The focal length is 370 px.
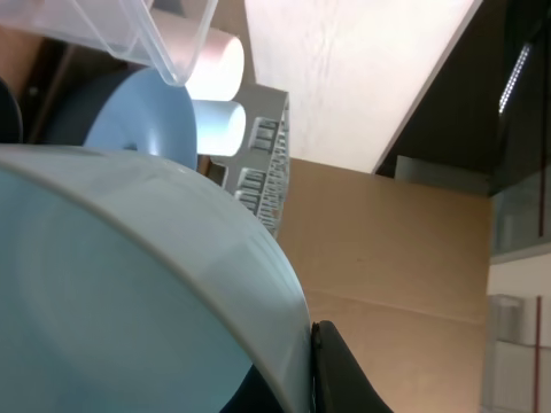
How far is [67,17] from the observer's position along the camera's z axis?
0.175 metres

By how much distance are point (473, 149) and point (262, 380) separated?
1.210 metres

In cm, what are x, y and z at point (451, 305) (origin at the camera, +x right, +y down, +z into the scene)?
(53.6, 30.2, 108.9)

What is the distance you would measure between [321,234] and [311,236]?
33mm

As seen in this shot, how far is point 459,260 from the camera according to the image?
112.2 centimetres

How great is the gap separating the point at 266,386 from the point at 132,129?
1.053ft

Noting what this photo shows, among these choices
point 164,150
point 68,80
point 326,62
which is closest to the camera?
point 68,80

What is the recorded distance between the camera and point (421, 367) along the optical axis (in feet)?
3.454

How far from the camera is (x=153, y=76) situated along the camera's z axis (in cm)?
28.3

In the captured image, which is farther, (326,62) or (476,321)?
(476,321)

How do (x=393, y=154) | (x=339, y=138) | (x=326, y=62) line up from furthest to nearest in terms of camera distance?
(x=393, y=154) > (x=339, y=138) > (x=326, y=62)

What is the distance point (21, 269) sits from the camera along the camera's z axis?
12.5 centimetres

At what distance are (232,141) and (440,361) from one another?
99.5 centimetres

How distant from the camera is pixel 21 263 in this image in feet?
0.409

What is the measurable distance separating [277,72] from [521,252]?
5.854ft

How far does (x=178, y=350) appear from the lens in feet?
0.414

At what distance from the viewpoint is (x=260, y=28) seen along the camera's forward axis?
0.671m

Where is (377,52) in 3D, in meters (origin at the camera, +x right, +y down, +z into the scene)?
(0.188, -0.284, 0.672)

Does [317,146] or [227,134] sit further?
[317,146]

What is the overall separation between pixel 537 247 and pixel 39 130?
6.974ft

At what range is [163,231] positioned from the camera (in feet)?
0.216

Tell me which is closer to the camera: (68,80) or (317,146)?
(68,80)

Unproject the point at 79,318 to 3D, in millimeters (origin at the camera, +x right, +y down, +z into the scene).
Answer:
(-67, 39, 133)
